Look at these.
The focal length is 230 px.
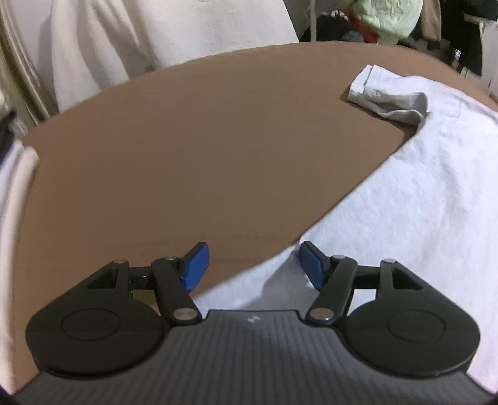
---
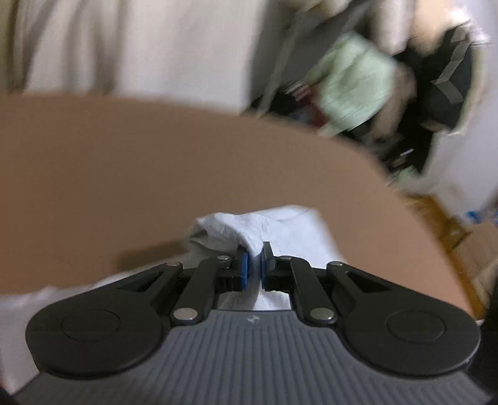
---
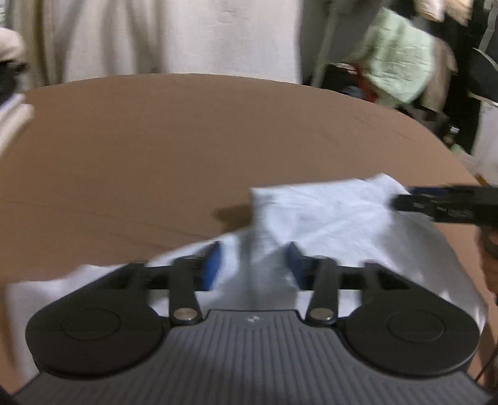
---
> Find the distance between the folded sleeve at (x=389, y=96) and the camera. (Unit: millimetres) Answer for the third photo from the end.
Roughly 289 mm
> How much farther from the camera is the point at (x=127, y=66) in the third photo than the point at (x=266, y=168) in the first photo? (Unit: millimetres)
357 mm
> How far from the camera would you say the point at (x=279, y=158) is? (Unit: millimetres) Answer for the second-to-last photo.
Roughly 491 mm
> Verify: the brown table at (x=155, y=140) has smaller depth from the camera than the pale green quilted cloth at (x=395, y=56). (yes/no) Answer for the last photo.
Yes
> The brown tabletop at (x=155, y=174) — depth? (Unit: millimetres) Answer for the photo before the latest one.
Roughly 327 mm
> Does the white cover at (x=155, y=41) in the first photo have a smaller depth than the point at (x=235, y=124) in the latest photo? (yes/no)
No
